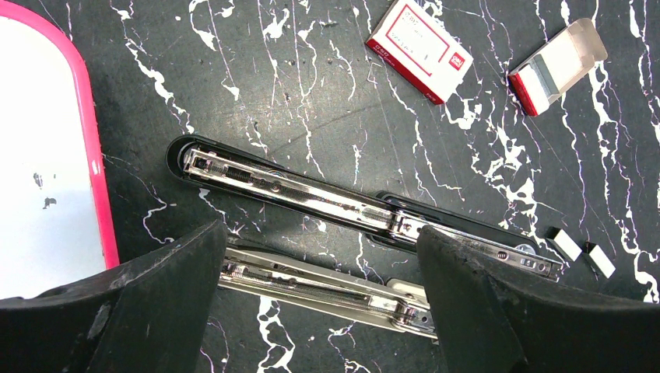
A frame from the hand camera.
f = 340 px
| remaining fingertip advance to the open box near (x=556, y=65) | 0.158 m |
| the open box near (x=556, y=65) lateral offset from jaws | 0.184 m to the right |
| the black stapler near (x=351, y=206) ahead of fingertips along the approach axis | 0.044 m |
| the black stapler near (x=351, y=206) sideways correction | 0.019 m to the right |
| the closed staple box near (x=421, y=48) lateral position vs fingertips | 0.068 m to the right |
